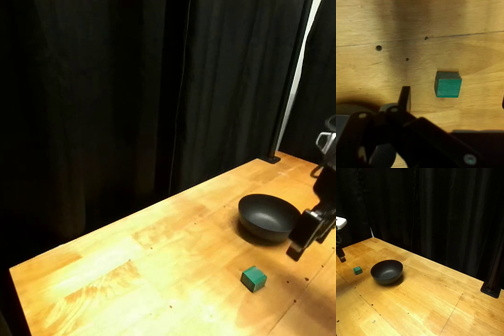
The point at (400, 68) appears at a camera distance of 0.30 m.
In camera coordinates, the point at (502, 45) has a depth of 0.29 m.
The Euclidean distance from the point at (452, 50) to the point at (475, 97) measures 0.11 m.
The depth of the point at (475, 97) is 0.34 m.
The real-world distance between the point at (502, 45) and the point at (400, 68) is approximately 0.18 m.
